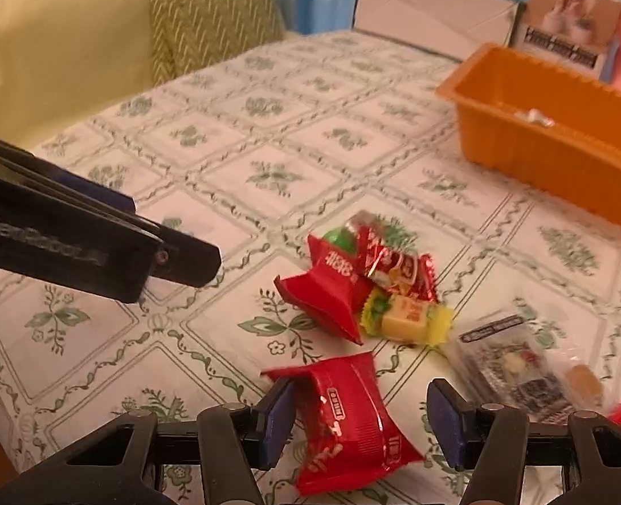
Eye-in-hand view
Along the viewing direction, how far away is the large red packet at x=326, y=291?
Around 0.188 m.
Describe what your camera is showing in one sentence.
Several small wrapped items, mostly red, lie on a white tablecloth with green leafy patterns, with an orange container at the upper right and black gripper parts in the foreground.
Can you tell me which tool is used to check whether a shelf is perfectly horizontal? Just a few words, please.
A spirit level
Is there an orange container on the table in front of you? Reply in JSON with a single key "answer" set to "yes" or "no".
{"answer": "yes"}
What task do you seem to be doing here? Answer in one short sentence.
I seem to be picking up small wrapped items from a table, perhaps to put them in the orange container.
